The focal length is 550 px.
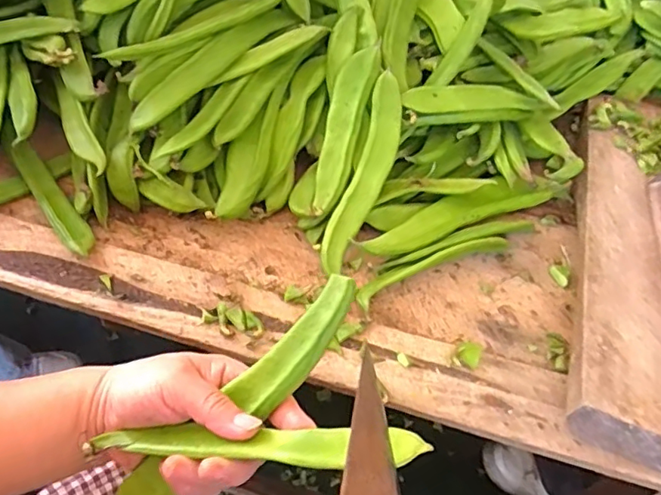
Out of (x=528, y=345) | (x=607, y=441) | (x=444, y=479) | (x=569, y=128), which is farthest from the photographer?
(x=444, y=479)

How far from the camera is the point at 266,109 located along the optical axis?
576 mm

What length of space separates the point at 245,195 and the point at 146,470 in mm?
279

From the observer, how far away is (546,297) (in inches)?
21.41

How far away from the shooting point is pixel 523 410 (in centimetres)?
45.7

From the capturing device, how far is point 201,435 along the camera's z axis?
0.31 meters

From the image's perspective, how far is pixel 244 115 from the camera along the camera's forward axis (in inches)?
22.09

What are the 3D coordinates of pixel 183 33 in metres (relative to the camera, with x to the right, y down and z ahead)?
(-0.153, -0.224, 0.565)

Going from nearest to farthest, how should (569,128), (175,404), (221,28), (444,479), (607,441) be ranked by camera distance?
(175,404) < (607,441) < (221,28) < (569,128) < (444,479)

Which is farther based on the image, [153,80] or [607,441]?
[153,80]

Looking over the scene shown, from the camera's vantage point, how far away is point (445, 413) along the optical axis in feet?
1.46

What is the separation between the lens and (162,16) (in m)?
0.56

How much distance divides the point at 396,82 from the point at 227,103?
0.18m

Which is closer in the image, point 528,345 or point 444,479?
point 528,345

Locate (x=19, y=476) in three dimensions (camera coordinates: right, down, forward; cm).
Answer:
(-18.5, 13.7, 31.5)

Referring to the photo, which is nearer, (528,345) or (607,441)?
(607,441)

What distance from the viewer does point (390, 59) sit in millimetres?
607

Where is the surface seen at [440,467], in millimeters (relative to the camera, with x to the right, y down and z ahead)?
(224, 454, 1156)

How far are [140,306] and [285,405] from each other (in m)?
0.20

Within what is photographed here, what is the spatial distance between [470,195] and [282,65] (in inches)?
9.60

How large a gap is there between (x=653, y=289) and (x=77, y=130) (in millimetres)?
551

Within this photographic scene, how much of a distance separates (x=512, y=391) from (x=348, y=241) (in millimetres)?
191

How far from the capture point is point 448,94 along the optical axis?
1.947ft
